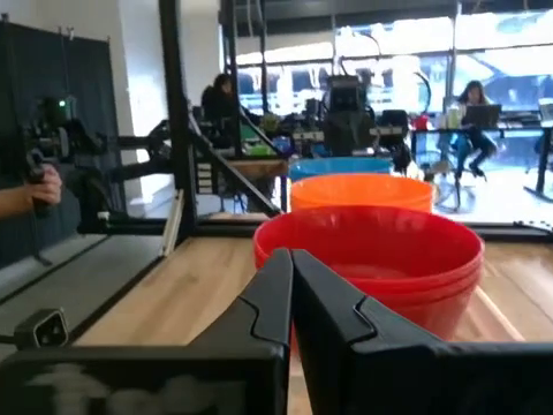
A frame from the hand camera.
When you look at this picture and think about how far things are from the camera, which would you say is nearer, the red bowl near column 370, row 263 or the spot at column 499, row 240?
The red bowl near column 370, row 263.
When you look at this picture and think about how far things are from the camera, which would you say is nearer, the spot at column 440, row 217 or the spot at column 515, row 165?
The spot at column 440, row 217.
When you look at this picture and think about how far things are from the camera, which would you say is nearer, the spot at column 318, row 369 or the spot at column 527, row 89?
The spot at column 318, row 369.
